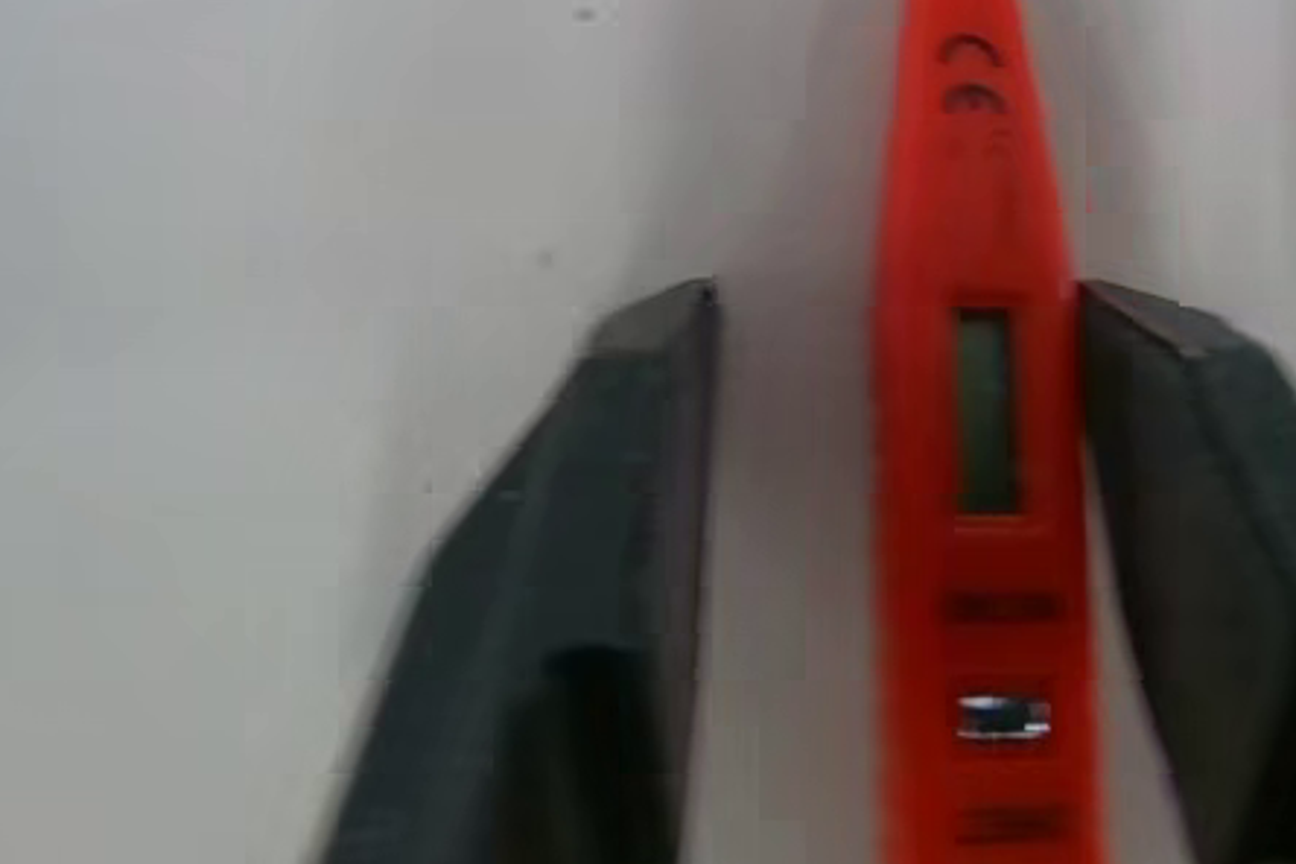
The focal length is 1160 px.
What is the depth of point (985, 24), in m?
0.109
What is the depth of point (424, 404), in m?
0.101
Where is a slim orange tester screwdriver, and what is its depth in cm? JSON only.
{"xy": [964, 322], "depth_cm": 9.9}
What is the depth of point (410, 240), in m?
0.104
